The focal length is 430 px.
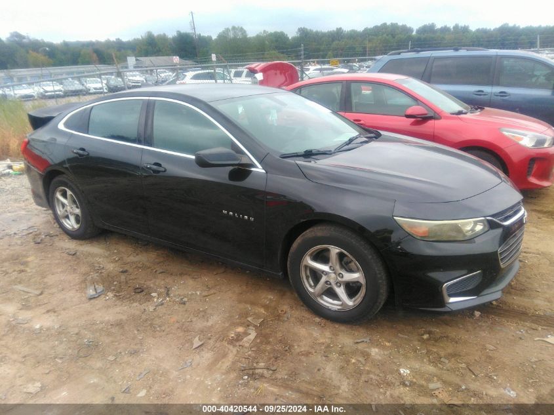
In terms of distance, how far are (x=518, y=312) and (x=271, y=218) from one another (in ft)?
6.30

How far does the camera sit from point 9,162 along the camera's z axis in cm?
820

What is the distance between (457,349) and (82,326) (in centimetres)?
267

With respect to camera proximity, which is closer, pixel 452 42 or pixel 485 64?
pixel 485 64

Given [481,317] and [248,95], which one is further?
[248,95]

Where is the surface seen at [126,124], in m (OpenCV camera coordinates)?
(-1.39, -0.76, 3.94)

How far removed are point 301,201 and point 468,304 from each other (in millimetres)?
1261

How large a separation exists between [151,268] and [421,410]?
2690mm

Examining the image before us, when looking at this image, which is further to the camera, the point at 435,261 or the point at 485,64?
the point at 485,64

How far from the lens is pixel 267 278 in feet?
12.3

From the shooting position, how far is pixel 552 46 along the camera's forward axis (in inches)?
640

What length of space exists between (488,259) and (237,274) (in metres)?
2.08

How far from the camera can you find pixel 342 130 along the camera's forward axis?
3932 mm

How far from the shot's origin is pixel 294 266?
3086 mm

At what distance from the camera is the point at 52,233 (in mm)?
4941

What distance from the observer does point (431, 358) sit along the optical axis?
8.80ft

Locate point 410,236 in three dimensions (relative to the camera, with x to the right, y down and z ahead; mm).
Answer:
(824, 178, 2629)

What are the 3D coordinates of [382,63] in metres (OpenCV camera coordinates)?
(1.95, -2.66, 7.87)

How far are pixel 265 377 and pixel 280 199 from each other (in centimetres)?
118

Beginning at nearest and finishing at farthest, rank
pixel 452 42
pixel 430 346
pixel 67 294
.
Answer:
pixel 430 346, pixel 67 294, pixel 452 42

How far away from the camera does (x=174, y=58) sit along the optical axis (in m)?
18.3

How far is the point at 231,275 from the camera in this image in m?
3.85

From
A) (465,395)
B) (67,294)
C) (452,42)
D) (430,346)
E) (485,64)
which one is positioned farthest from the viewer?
(452,42)
